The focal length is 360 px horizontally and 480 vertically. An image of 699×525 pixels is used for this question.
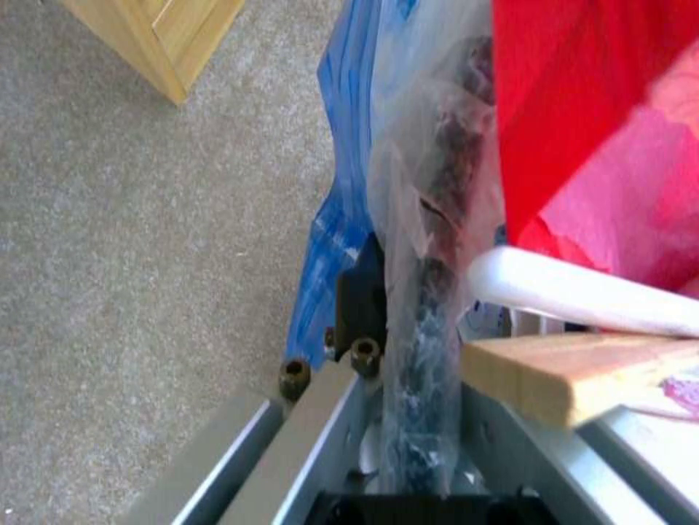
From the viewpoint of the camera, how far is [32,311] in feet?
1.235

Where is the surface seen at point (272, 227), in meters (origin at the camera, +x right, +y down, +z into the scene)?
(-0.088, -0.031, 0.416)

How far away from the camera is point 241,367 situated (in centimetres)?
39.0

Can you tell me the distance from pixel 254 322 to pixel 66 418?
0.202 metres

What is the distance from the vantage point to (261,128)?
43.3 centimetres

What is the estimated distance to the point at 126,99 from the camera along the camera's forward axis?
42.6 centimetres

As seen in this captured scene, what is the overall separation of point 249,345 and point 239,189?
13.8cm

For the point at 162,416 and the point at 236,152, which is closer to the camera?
the point at 162,416

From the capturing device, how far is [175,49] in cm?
38.4

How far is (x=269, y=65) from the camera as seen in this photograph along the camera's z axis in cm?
44.5

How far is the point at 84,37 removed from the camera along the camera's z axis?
433mm

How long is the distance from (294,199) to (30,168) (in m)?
0.304

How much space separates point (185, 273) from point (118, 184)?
0.114 meters

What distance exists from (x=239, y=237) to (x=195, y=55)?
0.170 m

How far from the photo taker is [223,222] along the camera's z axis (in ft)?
1.356

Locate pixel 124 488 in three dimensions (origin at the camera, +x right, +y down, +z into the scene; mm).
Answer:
(-229, 173, 359)

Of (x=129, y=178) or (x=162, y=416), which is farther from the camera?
(x=129, y=178)

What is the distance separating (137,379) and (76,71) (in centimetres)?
29.2

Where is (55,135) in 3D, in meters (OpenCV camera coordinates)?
(-0.344, -0.113, 0.413)

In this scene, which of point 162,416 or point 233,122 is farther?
point 233,122

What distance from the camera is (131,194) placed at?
0.410 metres
